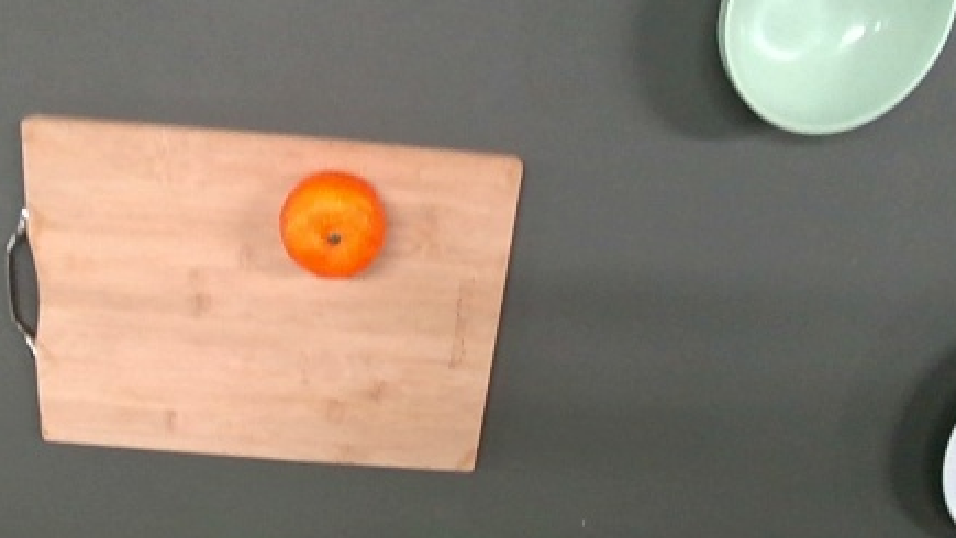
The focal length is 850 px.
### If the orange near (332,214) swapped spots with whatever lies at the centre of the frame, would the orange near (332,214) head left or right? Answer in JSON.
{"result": "right"}

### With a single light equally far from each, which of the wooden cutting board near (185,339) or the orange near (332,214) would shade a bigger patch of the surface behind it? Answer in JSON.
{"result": "the wooden cutting board"}

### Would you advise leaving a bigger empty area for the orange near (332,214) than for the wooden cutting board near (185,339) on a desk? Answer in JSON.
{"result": "no"}

